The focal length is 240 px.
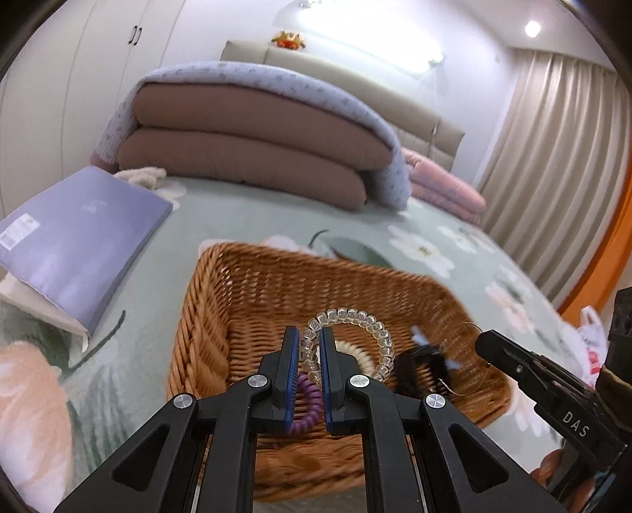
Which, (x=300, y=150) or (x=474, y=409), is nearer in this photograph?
(x=474, y=409)

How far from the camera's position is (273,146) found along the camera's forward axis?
0.479 metres

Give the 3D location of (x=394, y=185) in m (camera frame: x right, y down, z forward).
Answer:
(0.235, -0.239, 0.629)

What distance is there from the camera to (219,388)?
0.141 meters

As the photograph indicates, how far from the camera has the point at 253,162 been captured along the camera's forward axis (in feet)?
1.553

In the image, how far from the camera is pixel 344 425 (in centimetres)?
6.6

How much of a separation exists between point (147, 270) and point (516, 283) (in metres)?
1.085

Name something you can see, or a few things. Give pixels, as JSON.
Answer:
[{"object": "clear spiral hair tie", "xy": [371, 328]}, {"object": "purple book", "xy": [79, 237]}, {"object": "purple spiral tie", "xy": [313, 407]}, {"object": "hoop", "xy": [469, 355]}, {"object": "cream tie", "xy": [355, 353]}, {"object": "wicker basket", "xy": [221, 316]}]

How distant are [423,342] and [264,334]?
176 millimetres

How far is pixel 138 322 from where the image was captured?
17.7cm

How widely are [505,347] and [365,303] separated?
6.27 inches

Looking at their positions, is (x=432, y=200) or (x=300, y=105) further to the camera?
(x=432, y=200)

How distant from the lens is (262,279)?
8.62 inches

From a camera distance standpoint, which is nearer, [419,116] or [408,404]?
[408,404]

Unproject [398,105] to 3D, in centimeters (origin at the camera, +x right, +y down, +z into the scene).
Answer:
(61.1, -114.5, 133.3)

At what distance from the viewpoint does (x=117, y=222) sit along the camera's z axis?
0.227 meters

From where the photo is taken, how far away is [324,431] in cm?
15.0

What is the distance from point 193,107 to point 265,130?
6.53 inches
